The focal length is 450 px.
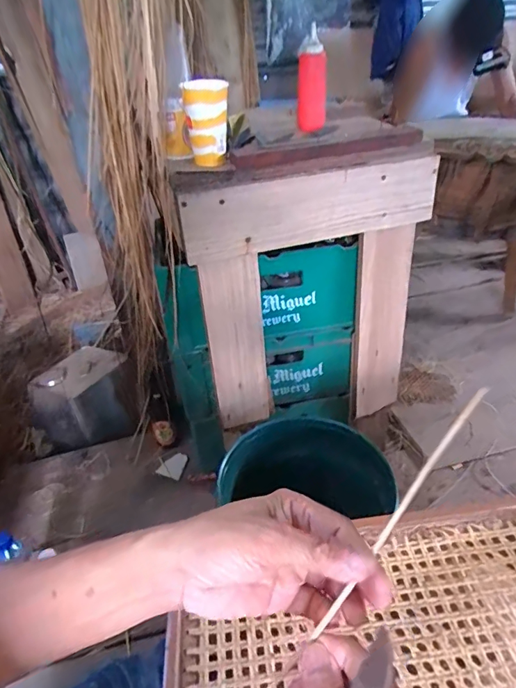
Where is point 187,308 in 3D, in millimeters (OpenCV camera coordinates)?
(-147, -75, 930)

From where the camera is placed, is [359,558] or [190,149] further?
[190,149]

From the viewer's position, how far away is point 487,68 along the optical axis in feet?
5.684

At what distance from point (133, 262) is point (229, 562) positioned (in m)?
0.784

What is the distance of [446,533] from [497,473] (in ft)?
2.695

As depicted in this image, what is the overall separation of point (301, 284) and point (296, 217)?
0.636 ft

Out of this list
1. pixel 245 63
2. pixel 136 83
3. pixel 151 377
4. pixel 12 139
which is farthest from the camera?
pixel 12 139

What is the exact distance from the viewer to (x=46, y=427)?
1521 mm

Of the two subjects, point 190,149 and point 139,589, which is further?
point 190,149

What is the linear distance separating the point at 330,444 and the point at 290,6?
7.321ft

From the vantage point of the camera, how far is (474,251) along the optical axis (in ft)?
6.970

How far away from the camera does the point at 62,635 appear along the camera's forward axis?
0.924ft

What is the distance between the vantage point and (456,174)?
5.451ft

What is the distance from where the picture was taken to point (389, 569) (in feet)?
1.687

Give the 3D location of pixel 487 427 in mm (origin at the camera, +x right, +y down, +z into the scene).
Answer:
(626, 229, 1217)

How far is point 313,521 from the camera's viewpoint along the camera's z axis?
0.943 ft

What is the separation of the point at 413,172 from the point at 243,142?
31.4 centimetres

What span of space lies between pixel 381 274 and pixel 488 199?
1136 millimetres

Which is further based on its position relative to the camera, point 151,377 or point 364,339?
point 151,377

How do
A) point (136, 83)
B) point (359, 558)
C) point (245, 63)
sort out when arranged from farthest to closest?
point (245, 63), point (136, 83), point (359, 558)

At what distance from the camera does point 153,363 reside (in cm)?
109.1

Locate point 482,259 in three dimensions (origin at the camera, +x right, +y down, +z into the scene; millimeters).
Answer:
(1074, -405, 2132)

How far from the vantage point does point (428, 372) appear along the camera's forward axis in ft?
4.839
